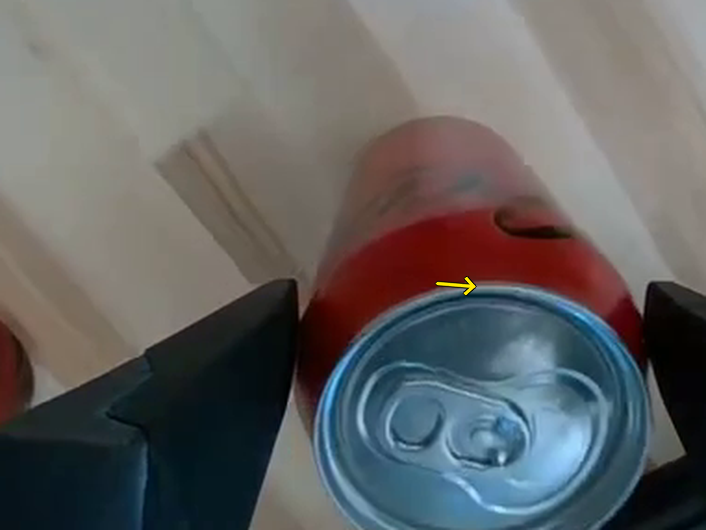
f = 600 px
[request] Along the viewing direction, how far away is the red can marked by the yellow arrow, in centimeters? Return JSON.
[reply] {"estimate_cm": 8.8}
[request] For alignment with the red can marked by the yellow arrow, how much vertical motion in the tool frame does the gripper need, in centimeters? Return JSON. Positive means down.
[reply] {"down_cm": -1.4}
